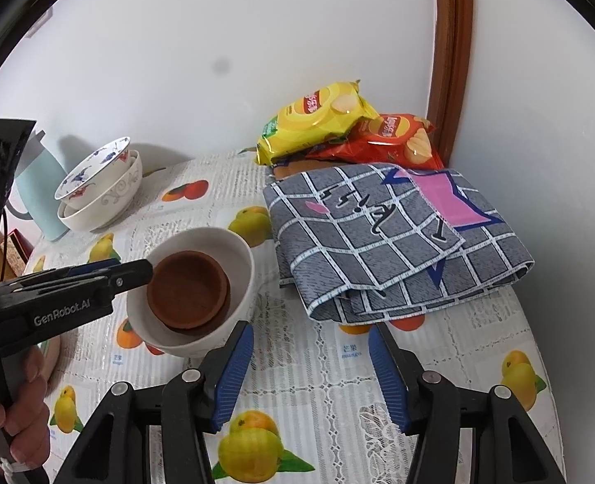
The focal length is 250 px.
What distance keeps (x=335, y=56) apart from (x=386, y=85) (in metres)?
0.117

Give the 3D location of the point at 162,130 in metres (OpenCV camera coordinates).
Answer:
(-0.267, -0.224, 0.416)

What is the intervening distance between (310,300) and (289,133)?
0.253 metres

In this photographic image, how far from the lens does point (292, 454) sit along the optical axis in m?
0.141

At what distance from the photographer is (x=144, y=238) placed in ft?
1.017

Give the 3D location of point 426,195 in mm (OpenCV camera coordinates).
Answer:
(142, -54, 255)

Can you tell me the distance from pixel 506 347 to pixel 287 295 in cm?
22.5

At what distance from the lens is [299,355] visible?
0.650 feet

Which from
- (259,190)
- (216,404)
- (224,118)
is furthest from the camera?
(224,118)

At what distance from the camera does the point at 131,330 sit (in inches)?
8.77

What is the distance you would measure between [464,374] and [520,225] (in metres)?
0.286

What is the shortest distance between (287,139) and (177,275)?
0.234 m

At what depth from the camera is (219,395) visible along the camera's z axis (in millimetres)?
63

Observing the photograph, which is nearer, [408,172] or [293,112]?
[408,172]

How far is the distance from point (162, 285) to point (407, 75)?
530mm

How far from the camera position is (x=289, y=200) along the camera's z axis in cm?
25.4

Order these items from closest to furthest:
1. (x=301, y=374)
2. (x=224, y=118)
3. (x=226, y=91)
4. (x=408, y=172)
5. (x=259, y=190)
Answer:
(x=301, y=374) < (x=408, y=172) < (x=259, y=190) < (x=226, y=91) < (x=224, y=118)

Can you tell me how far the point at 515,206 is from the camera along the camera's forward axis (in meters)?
0.296

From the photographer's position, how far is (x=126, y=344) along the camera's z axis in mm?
212

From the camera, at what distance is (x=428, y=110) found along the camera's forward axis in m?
0.444

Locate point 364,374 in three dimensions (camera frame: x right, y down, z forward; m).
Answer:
(0.054, 0.106, 0.180)

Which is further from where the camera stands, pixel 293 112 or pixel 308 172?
pixel 293 112

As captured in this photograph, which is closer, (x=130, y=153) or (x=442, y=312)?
(x=442, y=312)
